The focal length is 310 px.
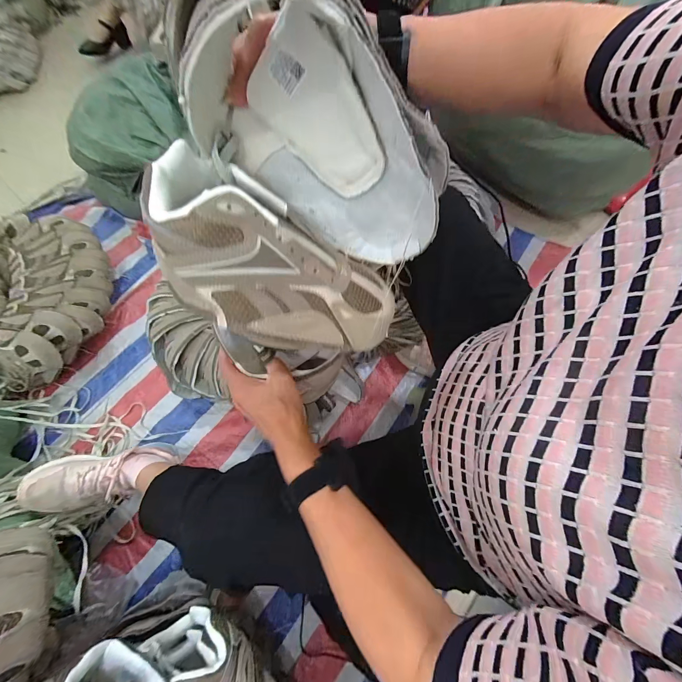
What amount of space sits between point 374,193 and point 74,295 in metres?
0.828

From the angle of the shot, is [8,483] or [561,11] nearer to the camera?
[561,11]

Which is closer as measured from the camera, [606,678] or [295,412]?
[606,678]

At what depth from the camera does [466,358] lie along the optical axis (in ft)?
1.180

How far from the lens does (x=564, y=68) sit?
26.8 centimetres

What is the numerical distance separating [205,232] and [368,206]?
0.157 metres

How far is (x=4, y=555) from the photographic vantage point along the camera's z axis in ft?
1.203

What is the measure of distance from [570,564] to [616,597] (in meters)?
0.021

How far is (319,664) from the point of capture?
61.6cm

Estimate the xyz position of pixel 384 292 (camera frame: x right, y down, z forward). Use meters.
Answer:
(0.043, -0.048, 0.305)

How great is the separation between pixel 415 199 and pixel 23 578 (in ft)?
1.890

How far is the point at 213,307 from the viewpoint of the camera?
233mm

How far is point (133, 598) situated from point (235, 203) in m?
0.809

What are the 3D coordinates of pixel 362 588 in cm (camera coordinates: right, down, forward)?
(1.7, 19.2, 24.2)

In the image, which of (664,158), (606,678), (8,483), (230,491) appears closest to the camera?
(606,678)

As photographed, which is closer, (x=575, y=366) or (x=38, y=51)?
(x=575, y=366)

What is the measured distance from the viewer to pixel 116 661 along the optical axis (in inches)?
13.11

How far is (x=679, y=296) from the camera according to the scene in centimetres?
16.4

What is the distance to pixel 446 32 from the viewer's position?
27.6cm

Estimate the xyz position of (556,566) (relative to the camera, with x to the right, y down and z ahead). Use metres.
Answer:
(0.110, 0.115, 0.158)

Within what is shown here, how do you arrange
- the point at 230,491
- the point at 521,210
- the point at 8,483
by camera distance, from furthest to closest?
the point at 521,210
the point at 8,483
the point at 230,491

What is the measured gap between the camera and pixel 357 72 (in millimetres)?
233

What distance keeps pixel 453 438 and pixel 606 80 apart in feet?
1.050
